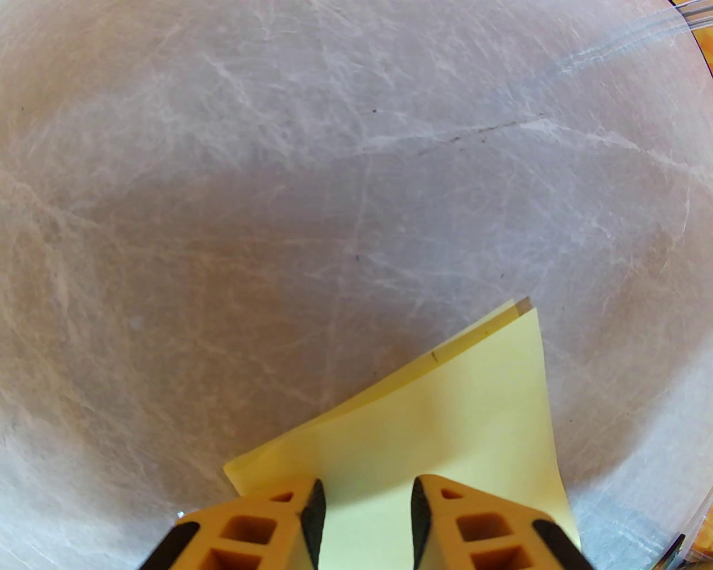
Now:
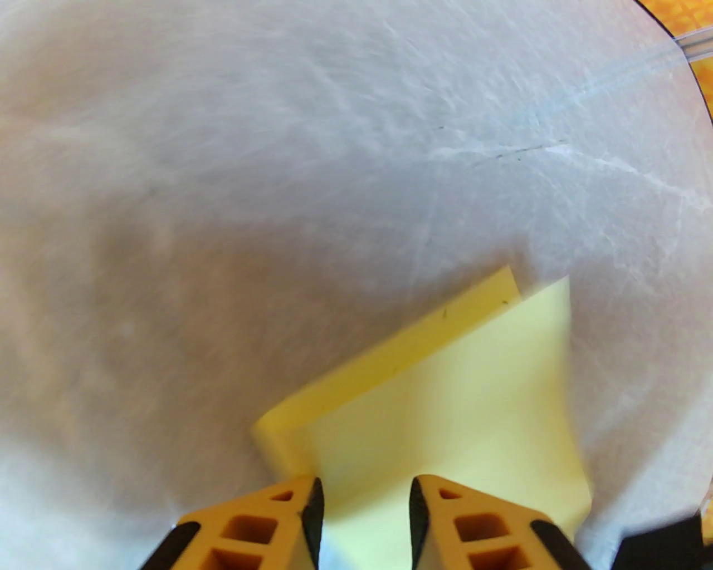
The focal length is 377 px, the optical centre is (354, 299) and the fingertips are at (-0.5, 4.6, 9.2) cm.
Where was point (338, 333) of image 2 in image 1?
[246, 376]
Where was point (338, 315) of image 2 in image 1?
[246, 355]
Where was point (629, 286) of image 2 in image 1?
[629, 283]
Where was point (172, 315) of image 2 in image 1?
[77, 365]
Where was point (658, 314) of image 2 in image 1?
[663, 311]
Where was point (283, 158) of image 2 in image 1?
[170, 178]
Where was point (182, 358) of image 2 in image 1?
[94, 407]
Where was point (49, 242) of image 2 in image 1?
out of view
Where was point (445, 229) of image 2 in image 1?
[378, 239]
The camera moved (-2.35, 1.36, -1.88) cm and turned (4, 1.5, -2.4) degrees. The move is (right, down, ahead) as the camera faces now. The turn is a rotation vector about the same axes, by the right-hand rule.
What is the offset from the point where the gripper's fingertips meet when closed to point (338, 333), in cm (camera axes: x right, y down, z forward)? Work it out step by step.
In image 1: (246, 376)
Lens distortion: small
Corrected for the turn = (246, 376) rotated by (-4, -1.5, 2.4) degrees = (230, 400)
Disparity in x = 230 − 338 = -108 px
Pixels from centre = 230 − 354 = -124 px
Depth = (focal length × move right − pixels from centre × move ahead) / disparity = (377 × (-2.35) − (-124) × (-1.88)) / (-108) = (-885.95 − 233.12) / (-108) = -1119.07 / (-108) = 10.4 cm
Right of the camera = (x − centre x) × depth / focal length = (338 − 354) × 10.4 / 377 = -0.4 cm
Down from the camera = (y − centre y) × depth / focal length = (333 − 299) × 10.4 / 377 = 0.9 cm
From the fingertips = (right, down, depth) − fingertips = (-0.4, 0.9, 10.4) − (-0.5, 4.6, 9.2) = (0.1, -3.7, 1.2) cm
Between the fingers? no
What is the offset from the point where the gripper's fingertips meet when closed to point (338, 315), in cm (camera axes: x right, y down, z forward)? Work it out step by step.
In image 1: (246, 355)
Lens distortion: small
Corrected for the turn = (246, 355) rotated by (-4, -1.5, 2.4) degrees = (231, 378)
Disparity in x = 231 − 338 = -107 px
Pixels from centre = 231 − 354 = -123 px
Depth = (focal length × move right − pixels from centre × move ahead) / disparity = (377 × (-2.35) − (-123) × (-1.88)) / (-107) = (-885.95 − 231.24) / (-107) = -1117.19 / (-107) = 10.4 cm
Right of the camera = (x − centre x) × depth / focal length = (338 − 354) × 10.4 / 377 = -0.4 cm
Down from the camera = (y − centre y) × depth / focal length = (315 − 299) × 10.4 / 377 = 0.4 cm
From the fingertips = (right, down, depth) − fingertips = (-0.4, 0.4, 10.4) − (-0.5, 4.6, 9.2) = (0.1, -4.2, 1.2) cm
Between the fingers? no
